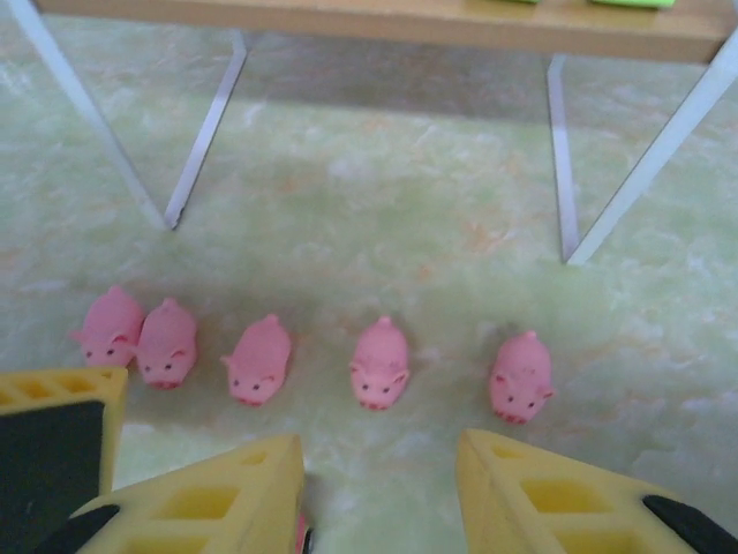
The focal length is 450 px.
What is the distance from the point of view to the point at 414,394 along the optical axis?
261mm

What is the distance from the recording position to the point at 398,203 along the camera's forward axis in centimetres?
32.9

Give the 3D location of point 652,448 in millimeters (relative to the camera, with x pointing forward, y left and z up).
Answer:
(247, -156, -95)

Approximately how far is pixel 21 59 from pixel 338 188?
1.082ft

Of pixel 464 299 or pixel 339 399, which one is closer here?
pixel 339 399

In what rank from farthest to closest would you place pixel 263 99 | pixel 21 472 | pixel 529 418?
pixel 263 99, pixel 529 418, pixel 21 472

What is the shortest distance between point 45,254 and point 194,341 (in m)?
0.137

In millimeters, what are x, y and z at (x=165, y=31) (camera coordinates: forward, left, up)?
(428, 199, 237)

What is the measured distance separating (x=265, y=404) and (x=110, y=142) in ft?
0.554

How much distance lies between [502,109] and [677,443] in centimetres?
27.6

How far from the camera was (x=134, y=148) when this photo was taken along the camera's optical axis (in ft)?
1.161

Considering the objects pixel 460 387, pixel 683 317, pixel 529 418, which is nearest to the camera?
pixel 529 418

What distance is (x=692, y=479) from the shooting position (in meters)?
0.240

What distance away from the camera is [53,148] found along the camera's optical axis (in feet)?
1.159

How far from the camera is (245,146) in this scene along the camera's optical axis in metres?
0.356

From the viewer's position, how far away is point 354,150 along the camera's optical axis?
0.354 m

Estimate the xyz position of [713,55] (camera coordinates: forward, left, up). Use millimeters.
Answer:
(170, -130, 84)

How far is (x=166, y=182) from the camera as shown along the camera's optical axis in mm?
336

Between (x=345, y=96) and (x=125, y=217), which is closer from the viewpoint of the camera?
(x=125, y=217)

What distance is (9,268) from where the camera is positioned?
0.984ft

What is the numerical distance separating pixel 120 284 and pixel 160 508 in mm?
271

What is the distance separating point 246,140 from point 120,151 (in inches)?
4.85

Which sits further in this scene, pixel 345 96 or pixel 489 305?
pixel 345 96
